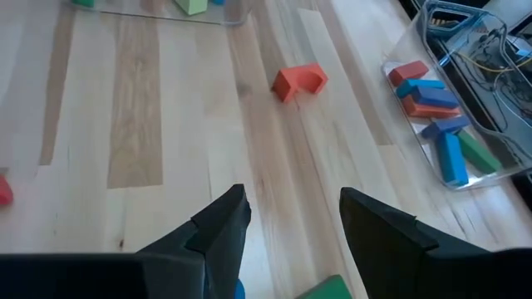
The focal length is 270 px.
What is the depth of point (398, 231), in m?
0.068
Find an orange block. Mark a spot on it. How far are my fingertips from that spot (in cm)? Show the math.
Where the fingertips would meet: at (298, 196), depth ≈ 10.9 cm
Orange block: at (305, 77), depth ≈ 34.6 cm
Forward = object depth - fingertip depth = 34.6 - 10.9 = 23.7 cm
Right of the fingertips ≈ 3.2 cm
Down from the fingertips ≈ -11.2 cm
Straight-line distance = sqrt(forward^2 + right^2 + down^2) = sqrt(23.7^2 + 3.2^2 + (-11.2)^2) = 26.4 cm
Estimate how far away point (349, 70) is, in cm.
41.8
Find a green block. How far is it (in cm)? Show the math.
Location: (477, 154)
Edges: (456, 134), (494, 171)
Apparent size = sqrt((494 - 456)^2 + (171 - 134)^2) = 53 px
True size ≈ 7.2 cm
Depth = focal length * true size / apparent size = 270 * 7.2 / 53 = 36.7 cm
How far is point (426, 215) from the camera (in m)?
0.327
